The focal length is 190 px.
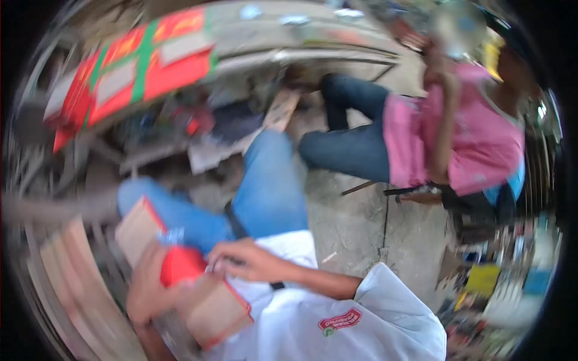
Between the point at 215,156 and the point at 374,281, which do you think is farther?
the point at 215,156

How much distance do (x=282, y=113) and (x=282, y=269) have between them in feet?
2.059

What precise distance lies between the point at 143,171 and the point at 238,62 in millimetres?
920

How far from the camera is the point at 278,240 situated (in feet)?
1.261

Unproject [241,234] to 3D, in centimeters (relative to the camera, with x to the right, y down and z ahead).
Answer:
(-9.1, 10.2, 37.1)

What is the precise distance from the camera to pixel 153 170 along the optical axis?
91.1cm

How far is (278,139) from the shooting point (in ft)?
1.639

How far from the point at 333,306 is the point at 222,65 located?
0.589 metres

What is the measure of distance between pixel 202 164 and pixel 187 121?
178 mm

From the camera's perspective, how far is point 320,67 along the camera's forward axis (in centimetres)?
78.7

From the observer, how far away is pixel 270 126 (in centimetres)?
73.1

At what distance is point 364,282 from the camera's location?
31.0 cm

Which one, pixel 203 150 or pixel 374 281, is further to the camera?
pixel 203 150

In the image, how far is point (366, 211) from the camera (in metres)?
1.156

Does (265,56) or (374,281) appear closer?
(374,281)

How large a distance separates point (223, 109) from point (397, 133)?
0.630 m

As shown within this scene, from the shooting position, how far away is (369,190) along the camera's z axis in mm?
1164

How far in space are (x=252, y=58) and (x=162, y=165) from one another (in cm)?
86.4

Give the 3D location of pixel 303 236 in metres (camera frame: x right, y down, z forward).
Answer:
(0.041, 0.116, 0.409)

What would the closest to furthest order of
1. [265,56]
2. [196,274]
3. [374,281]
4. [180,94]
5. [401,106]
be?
[196,274] → [374,281] → [265,56] → [401,106] → [180,94]

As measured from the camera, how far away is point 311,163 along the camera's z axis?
602 mm

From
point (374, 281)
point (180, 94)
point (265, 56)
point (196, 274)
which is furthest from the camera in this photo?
point (180, 94)

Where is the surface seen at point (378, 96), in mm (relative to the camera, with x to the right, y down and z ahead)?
(368, -353, 606)
